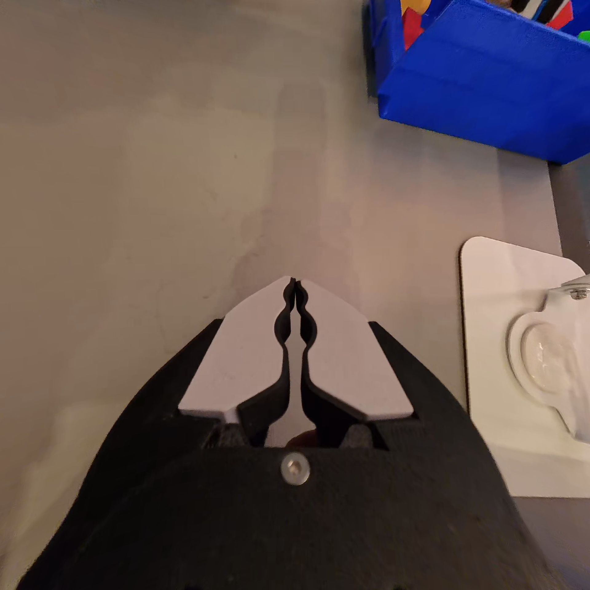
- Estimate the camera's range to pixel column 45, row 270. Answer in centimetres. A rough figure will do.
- It's 16 cm away.
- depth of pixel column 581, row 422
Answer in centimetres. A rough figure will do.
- Depth: 22 cm.
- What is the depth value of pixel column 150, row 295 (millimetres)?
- Somewhere near 174 mm.
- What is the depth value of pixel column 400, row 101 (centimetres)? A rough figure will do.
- About 24 cm.
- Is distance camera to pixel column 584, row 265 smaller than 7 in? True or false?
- false
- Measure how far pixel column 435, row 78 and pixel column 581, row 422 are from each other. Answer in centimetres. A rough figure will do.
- Around 33 cm, point to point.
